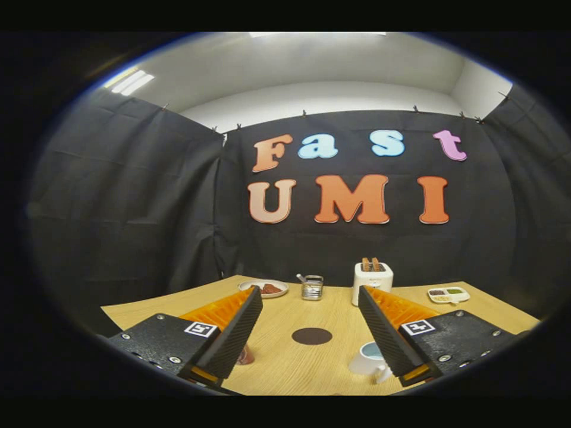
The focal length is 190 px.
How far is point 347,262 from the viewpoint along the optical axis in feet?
3.039

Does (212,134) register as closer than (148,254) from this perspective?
No

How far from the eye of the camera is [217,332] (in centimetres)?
7.5

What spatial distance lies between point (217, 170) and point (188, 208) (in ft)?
1.310

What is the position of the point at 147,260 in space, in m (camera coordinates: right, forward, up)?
(-0.824, 0.904, -0.293)

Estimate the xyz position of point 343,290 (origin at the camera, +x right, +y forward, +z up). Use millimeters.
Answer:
(256, 786, -398)

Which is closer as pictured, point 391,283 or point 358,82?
point 391,283

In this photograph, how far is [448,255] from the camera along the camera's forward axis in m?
0.692

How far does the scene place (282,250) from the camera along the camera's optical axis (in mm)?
1113

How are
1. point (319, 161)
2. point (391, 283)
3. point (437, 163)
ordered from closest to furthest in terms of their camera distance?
point (391, 283), point (437, 163), point (319, 161)

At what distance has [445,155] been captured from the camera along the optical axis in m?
0.741

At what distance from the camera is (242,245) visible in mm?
1271

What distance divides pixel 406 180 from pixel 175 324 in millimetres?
1048

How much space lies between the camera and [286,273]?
1080mm

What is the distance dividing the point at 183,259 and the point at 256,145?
1020 mm

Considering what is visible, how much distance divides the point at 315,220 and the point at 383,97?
48.72 inches

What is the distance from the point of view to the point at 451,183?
720 mm
